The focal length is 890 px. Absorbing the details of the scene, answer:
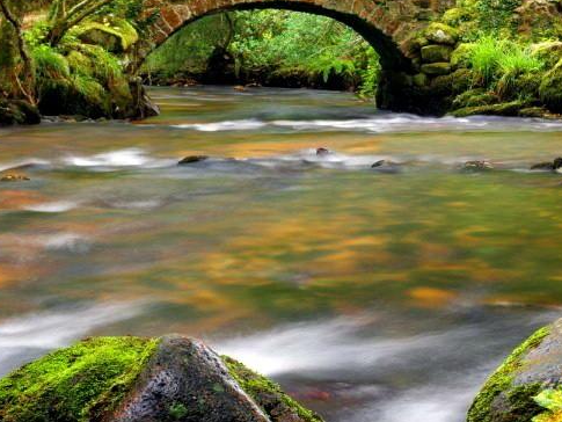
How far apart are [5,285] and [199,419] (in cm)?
257

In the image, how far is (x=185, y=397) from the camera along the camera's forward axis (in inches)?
79.9

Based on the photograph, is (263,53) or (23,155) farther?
(263,53)

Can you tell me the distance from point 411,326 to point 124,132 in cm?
929

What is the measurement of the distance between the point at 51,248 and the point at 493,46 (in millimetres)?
12690

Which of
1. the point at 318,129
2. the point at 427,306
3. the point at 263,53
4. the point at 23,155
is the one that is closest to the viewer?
the point at 427,306

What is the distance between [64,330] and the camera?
144 inches

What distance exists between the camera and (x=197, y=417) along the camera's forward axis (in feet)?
6.68

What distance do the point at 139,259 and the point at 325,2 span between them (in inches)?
522

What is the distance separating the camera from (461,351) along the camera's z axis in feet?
10.7

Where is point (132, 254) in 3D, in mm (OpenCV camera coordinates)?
(-839, 246, 5110)

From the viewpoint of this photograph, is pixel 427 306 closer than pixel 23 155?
Yes

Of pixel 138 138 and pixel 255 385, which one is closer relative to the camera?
pixel 255 385

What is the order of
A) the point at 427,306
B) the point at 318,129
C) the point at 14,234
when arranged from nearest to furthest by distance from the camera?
the point at 427,306 < the point at 14,234 < the point at 318,129

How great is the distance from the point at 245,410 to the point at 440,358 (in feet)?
4.26

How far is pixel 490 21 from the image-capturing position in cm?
1778

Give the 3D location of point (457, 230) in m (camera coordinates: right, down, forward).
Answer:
(1.11, 0.12, 5.60)

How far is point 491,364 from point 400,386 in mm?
396

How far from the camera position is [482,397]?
2055mm

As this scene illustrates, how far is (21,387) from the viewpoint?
101 inches

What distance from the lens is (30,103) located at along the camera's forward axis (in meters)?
12.4

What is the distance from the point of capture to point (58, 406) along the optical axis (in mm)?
2400

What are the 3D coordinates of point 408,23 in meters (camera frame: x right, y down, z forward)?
(2.52, -3.70, 17.56)
